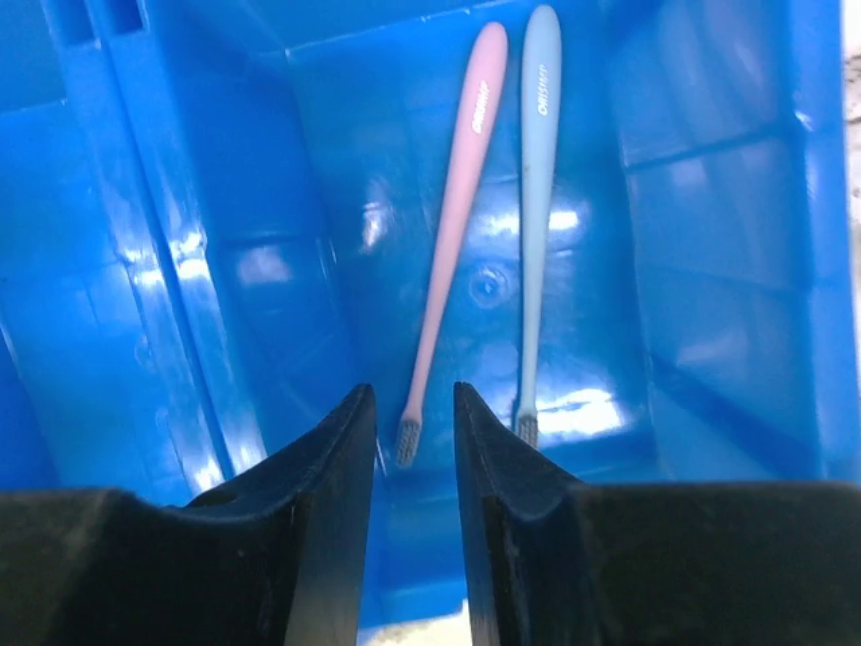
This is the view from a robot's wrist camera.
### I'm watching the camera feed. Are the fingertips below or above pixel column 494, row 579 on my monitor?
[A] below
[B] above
B

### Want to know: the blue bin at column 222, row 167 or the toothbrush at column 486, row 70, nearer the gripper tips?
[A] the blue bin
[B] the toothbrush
A

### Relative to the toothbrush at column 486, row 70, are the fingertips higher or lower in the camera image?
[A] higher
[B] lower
B

